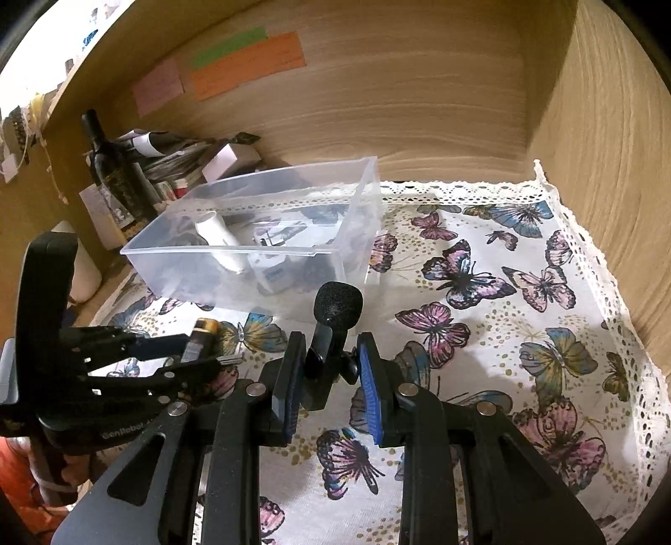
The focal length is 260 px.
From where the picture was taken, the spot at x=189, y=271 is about 20 cm away.
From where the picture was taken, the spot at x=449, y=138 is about 31 cm away.
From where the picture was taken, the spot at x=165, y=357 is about 20 cm away.
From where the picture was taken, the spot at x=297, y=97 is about 32 cm away.
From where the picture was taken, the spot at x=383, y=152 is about 36 cm away.
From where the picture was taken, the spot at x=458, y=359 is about 15 cm away.
